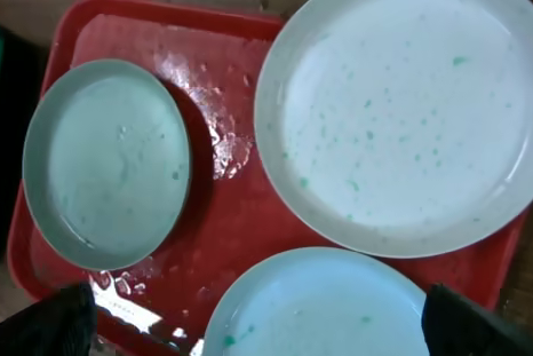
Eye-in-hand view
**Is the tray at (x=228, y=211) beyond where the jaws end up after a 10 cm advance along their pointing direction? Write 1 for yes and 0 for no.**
1

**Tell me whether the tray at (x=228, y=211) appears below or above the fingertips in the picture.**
above

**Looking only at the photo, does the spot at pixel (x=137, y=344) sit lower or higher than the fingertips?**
lower

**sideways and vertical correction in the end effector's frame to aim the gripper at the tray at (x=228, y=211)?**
2.6 cm to the left, then 9.0 cm down

